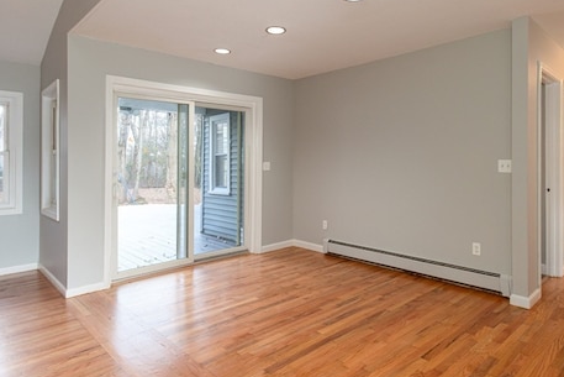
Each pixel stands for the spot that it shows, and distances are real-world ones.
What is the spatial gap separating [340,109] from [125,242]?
306cm

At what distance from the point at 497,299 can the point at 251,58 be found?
360 centimetres

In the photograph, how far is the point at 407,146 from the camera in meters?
4.17

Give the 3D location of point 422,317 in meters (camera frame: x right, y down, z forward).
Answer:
(1.15, 1.05, 3.05)

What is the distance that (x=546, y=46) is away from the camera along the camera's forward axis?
135 inches

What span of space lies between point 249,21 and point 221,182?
101 inches

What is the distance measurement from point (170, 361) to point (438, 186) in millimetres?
3012

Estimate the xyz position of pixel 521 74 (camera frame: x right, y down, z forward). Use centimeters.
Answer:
(205, -97, 308)

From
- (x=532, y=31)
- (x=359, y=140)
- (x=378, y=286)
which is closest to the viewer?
(x=532, y=31)

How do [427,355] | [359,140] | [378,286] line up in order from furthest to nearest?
[359,140]
[378,286]
[427,355]

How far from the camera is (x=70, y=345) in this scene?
2.71m

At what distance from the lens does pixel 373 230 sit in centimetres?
460

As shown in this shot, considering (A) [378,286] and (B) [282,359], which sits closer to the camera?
(B) [282,359]

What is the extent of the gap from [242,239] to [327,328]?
2591mm

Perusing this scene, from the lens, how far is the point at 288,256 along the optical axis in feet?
16.5

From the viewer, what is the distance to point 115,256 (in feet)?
13.1

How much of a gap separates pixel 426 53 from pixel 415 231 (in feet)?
6.41

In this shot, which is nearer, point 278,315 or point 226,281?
point 278,315

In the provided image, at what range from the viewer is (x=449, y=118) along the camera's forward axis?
3.79m

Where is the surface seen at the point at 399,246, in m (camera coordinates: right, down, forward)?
(1.37, 0.67, 4.32)

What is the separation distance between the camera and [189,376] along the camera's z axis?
2.30 meters

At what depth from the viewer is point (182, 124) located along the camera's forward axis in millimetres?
4476

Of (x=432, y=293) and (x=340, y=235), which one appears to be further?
(x=340, y=235)
